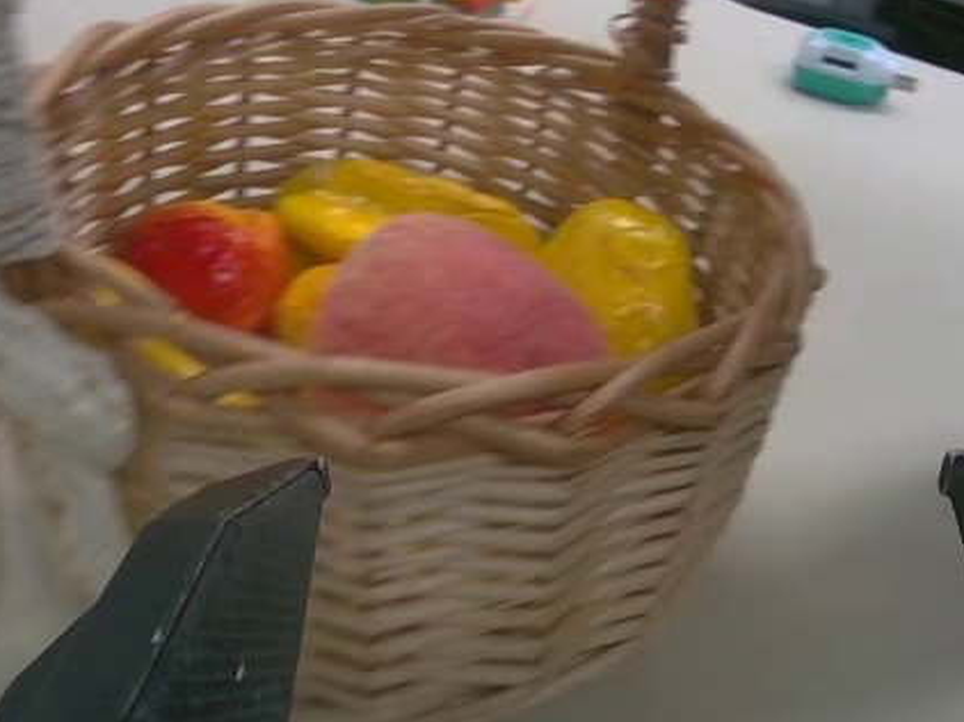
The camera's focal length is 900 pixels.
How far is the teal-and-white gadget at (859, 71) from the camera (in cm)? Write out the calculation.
Real size ≈ 8.8 cm
Opposite edges: (795, 55), (915, 85)
Size in pixels = √((915 − 795)² + (85 − 55)²) = 124 px
Distance = focal length × real size ÷ size in pixels = 900 × 8.8 ÷ 124 = 63.9 cm
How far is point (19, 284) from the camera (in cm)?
15.5
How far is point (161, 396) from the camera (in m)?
0.149
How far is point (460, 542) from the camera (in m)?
0.164
